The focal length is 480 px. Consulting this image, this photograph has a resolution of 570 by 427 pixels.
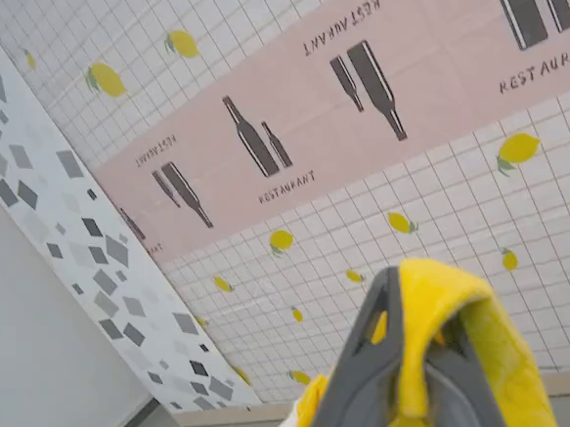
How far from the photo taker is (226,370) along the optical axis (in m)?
1.551

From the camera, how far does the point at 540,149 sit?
29.00 inches

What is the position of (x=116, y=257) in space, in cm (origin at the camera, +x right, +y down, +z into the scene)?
(-47.9, 13.2, 155.1)

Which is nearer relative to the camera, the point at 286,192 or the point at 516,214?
the point at 516,214

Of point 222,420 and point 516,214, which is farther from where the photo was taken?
point 222,420

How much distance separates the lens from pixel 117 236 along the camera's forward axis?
4.902 feet

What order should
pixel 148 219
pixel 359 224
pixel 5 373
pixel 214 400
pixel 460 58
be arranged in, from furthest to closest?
pixel 5 373
pixel 214 400
pixel 148 219
pixel 359 224
pixel 460 58

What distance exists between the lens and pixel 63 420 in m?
2.078

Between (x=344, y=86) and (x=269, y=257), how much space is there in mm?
482

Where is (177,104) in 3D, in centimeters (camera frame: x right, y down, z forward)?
(-22.2, -23.6, 113.1)

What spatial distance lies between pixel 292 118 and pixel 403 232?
0.316 metres

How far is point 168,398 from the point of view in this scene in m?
1.849

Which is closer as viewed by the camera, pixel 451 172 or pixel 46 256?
pixel 451 172

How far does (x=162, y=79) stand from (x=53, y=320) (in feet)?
4.610

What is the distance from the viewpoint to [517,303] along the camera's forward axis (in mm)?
881

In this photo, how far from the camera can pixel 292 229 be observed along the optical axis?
112.3cm

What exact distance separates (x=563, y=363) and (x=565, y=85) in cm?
56.3

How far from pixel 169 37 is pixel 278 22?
0.852 feet

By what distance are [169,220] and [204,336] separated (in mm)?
396

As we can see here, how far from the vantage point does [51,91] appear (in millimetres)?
1338

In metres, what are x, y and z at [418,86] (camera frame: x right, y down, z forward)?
(0.231, -0.220, 0.815)

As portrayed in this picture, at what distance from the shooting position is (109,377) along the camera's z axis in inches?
87.54

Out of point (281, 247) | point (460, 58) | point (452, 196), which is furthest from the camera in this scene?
point (281, 247)
